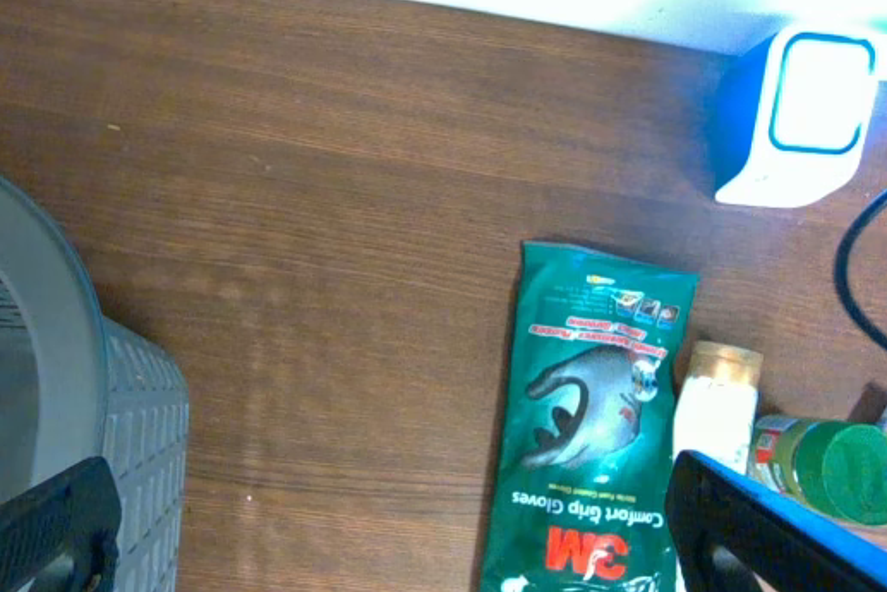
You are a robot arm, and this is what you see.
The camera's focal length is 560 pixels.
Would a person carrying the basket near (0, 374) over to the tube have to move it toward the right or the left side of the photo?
right

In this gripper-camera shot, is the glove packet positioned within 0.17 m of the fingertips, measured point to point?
No.

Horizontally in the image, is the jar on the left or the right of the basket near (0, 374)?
right

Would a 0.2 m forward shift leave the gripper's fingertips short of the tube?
Yes.

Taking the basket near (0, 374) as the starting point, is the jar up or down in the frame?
down

